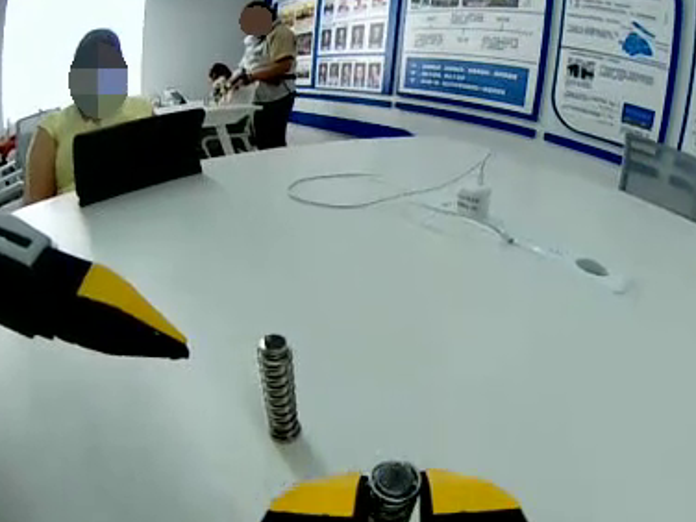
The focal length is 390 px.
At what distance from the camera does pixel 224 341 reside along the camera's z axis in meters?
0.245

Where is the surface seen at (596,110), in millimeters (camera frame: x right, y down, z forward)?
(1298, -846, 1665)

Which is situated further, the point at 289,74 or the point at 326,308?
the point at 289,74

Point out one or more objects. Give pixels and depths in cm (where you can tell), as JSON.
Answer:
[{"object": "bright window", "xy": [47, 17]}, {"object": "person seated", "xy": [102, 110]}, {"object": "laptop", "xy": [139, 150], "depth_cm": 54.4}]

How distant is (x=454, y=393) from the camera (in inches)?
8.16

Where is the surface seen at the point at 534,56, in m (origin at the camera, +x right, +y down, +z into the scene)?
(1.033, -1.221, 1.854)

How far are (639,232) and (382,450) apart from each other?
0.584 m

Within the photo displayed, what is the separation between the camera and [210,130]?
212.0 centimetres

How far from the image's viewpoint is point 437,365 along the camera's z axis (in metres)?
0.229

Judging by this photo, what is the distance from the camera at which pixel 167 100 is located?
9.965 feet

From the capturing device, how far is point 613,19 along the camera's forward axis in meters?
1.388

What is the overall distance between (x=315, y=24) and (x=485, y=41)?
1.994m

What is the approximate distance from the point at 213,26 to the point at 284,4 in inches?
35.29

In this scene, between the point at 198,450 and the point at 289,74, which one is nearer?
the point at 198,450

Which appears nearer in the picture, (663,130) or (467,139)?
(663,130)

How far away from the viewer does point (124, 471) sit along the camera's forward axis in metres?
0.148

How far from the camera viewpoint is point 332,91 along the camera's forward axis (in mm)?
3453

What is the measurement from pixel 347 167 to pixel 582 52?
182.9 centimetres
